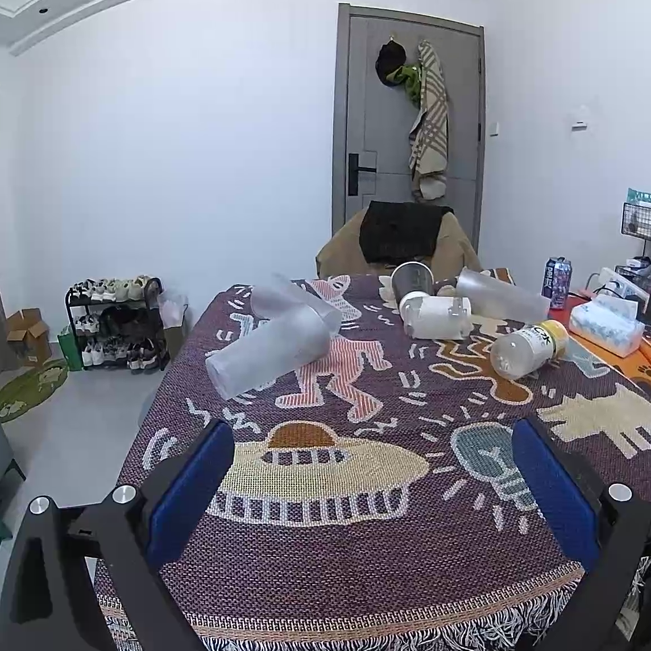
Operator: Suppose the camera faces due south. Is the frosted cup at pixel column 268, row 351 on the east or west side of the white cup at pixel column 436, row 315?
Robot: East
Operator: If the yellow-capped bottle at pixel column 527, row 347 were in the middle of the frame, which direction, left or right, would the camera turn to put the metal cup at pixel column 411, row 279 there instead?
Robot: Left
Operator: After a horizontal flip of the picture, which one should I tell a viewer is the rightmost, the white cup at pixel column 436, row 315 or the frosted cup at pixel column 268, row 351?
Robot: The frosted cup
